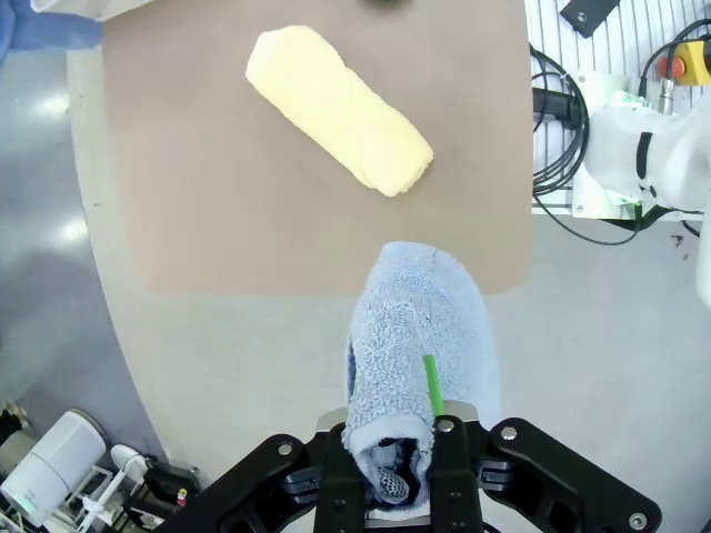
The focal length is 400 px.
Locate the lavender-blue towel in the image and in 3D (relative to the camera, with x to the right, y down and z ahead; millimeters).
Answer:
[417, 322], at (24, 20, 152)

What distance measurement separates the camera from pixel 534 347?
4.789 feet

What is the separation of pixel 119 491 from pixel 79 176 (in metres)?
1.982

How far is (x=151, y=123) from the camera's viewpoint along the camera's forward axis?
0.501 meters

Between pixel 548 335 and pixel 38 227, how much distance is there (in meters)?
2.540

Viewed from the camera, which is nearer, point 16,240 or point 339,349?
point 339,349

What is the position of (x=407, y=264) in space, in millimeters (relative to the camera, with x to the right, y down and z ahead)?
(25, -3, 189)

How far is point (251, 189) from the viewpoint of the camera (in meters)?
0.517

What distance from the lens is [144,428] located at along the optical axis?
2.109 meters

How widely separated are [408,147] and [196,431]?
2117 millimetres

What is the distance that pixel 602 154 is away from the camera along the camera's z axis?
1.603ft

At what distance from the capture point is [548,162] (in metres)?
0.552

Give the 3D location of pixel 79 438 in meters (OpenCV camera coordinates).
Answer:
(-1.841, 1.120, 2.087)

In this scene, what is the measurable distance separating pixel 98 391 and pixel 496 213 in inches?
99.54

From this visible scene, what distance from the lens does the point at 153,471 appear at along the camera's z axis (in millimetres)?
2149

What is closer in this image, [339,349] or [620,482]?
[620,482]

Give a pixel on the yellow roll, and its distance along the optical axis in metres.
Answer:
[336,108], 0.396 metres

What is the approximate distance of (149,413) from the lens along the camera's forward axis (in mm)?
2036

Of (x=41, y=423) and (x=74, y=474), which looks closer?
(x=74, y=474)
